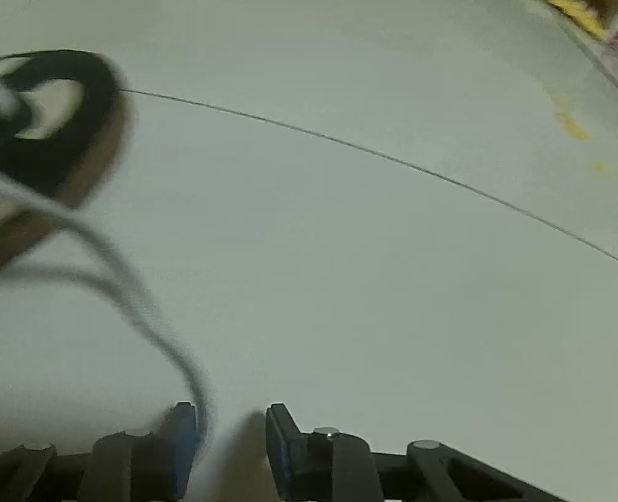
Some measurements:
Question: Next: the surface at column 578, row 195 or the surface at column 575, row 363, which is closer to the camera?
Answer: The surface at column 575, row 363.

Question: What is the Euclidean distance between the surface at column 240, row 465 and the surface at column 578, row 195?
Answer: Approx. 379 millimetres.

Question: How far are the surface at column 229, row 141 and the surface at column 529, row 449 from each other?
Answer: Approx. 232 millimetres.

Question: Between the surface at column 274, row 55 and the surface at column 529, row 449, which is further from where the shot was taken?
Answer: The surface at column 274, row 55.

